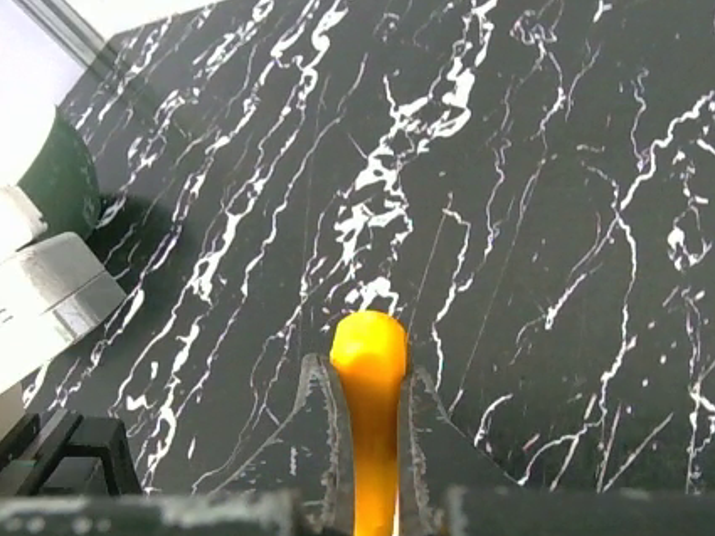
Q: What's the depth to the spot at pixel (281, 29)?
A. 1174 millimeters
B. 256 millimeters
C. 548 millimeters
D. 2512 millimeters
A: C. 548 millimeters
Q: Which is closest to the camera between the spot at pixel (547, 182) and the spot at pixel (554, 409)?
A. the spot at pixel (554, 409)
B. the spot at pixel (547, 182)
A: A. the spot at pixel (554, 409)
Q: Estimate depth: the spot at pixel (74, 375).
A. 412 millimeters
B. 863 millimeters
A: A. 412 millimeters
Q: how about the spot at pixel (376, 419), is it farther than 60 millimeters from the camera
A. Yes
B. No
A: A. Yes
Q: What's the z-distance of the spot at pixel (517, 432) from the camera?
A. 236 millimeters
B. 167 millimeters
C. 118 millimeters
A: A. 236 millimeters
